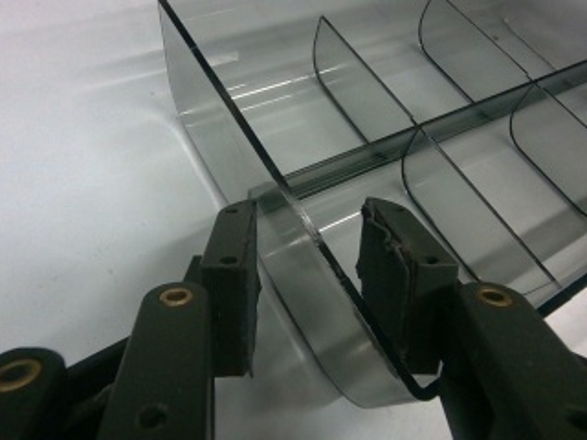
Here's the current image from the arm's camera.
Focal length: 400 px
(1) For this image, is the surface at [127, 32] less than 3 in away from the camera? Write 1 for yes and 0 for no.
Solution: 0
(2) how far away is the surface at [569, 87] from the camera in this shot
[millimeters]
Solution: 187 mm
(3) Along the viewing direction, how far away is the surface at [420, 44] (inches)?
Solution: 7.5 in
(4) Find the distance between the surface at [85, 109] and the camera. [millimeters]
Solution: 142 mm
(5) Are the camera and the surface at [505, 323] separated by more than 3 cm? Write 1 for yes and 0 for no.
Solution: 1
